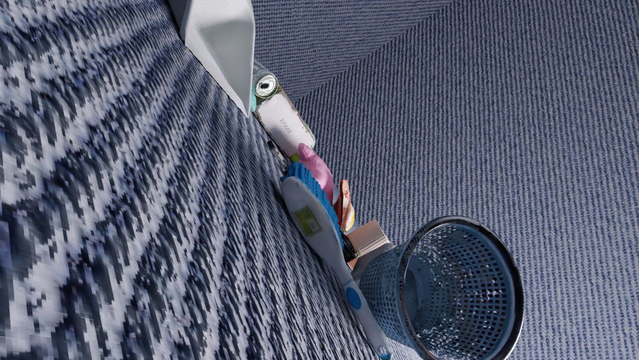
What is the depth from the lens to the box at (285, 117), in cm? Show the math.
Edges: (275, 92), (313, 147)
Real span across the view ~ 15.4 cm
Span in pixels = sqrt((313 - 275)**2 + (147 - 92)**2) = 67 px
Focal length ~ 460 px
Distance from the camera = focal length * real span / span in pixels = 460 * 15.4 / 67 = 105.7 cm
